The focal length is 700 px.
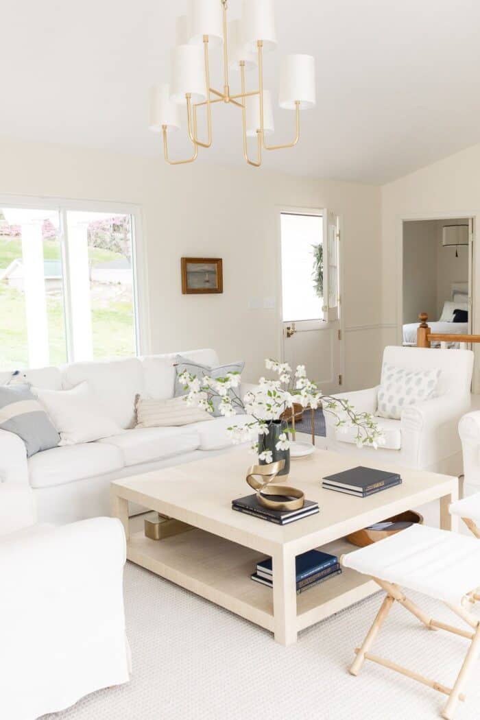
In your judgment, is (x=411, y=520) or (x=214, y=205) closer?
(x=411, y=520)

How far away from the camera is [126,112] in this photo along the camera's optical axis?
5.07 m

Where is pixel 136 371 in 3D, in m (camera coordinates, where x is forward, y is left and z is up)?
(4.84, 0.72, -0.08)

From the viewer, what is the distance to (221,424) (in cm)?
463

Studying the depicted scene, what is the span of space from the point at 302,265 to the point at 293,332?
2.49 feet

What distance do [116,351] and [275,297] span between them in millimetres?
1928

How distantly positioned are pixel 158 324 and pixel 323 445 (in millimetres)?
1899

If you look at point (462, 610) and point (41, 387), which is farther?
point (41, 387)

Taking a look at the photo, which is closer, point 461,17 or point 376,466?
point 376,466

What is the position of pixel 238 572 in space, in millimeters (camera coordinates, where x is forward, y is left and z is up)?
(3094, 5, -944)

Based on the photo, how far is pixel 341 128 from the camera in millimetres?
6293

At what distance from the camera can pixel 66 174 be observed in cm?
541

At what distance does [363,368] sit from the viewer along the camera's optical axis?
8297 mm

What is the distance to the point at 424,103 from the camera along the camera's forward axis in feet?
20.0

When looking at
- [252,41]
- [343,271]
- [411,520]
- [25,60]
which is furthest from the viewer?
[343,271]

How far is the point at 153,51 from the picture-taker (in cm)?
437

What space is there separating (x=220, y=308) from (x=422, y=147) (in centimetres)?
278

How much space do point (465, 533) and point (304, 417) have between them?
133 inches

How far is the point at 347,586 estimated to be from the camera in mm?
2936

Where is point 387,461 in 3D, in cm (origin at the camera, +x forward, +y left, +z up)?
(443, -94, -64)

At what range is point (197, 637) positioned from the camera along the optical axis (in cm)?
273

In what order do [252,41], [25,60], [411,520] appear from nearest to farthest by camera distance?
1. [252,41]
2. [411,520]
3. [25,60]

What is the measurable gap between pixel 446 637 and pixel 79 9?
3600 millimetres
